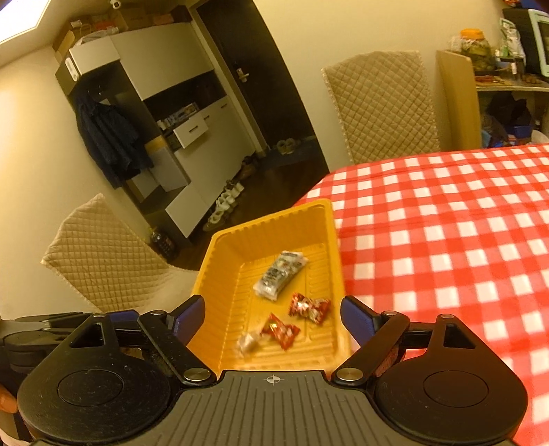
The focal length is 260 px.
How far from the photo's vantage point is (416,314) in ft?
0.86

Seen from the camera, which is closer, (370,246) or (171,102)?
(370,246)

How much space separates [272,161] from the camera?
9.763ft

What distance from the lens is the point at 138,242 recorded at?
3.717 ft

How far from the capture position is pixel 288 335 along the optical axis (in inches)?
11.96

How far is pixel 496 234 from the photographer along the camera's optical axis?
27.9 centimetres

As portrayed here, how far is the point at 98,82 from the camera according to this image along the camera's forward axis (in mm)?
1662

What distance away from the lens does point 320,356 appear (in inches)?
10.81

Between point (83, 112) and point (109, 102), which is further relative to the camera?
point (109, 102)

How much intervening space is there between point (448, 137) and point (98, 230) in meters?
1.77

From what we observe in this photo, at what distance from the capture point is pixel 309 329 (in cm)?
31.0

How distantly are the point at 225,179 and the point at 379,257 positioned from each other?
2.42 meters

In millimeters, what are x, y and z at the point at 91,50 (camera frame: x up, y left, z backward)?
(1375, 1415, -1313)

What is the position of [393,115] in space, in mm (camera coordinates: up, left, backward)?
(461, -504, -961)

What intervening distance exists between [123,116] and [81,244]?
4.565 feet

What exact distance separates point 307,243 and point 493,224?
31.4 centimetres

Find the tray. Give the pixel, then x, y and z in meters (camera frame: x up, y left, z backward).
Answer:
[218, 271], at (-0.079, 0.092, -0.418)

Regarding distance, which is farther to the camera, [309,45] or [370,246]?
[309,45]
